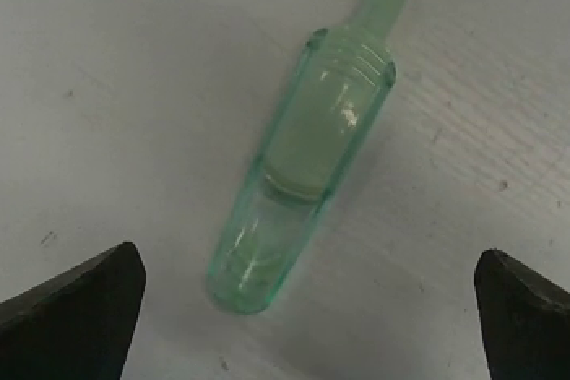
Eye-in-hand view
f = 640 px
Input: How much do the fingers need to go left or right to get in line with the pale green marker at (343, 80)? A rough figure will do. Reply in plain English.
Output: Laterally, the pale green marker at (343, 80) lies away from the gripper tips by 8 millimeters to the right.
